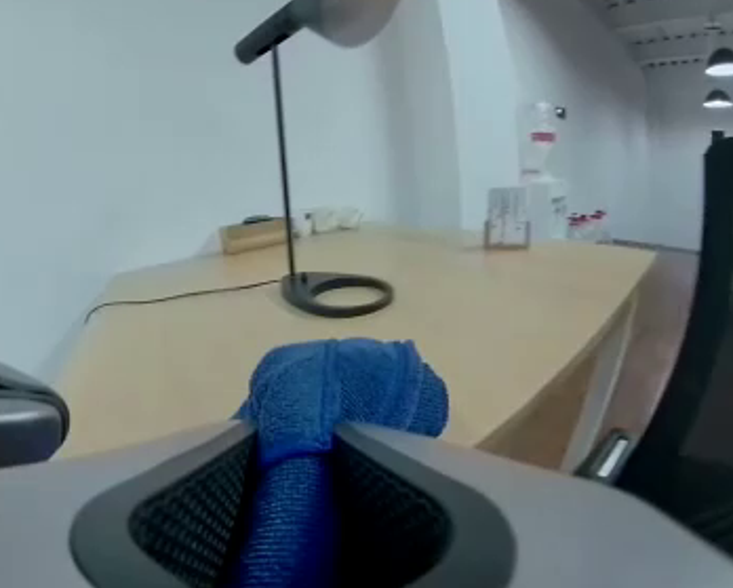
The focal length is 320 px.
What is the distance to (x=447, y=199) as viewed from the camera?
4.482 ft

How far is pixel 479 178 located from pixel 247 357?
1351mm

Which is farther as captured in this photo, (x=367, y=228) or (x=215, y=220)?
(x=367, y=228)

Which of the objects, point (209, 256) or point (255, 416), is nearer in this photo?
point (255, 416)

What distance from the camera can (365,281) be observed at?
537 millimetres

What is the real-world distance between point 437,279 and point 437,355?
0.816 feet

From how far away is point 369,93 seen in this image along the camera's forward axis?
122.7 centimetres

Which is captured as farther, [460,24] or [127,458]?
[460,24]

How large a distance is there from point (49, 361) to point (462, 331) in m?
1.230

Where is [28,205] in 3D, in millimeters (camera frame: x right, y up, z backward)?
(-1015, 253, -608)

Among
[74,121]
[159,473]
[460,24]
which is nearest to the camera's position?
[159,473]

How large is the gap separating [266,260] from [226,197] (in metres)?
0.373

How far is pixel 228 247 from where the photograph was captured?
3.043 feet

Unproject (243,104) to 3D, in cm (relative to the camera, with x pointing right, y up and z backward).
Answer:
(-41.3, 66.6, -93.7)

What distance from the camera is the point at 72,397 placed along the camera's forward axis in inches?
9.86

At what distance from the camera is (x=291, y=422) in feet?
0.326

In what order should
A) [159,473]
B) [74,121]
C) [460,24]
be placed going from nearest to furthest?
[159,473] → [74,121] → [460,24]

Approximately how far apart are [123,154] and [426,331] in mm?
1018

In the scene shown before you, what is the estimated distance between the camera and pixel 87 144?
67.4 centimetres

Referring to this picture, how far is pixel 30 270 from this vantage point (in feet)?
2.141

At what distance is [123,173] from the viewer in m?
0.767

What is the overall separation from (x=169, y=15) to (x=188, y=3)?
8.6cm

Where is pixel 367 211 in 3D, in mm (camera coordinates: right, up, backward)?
(10, 353, -1348)
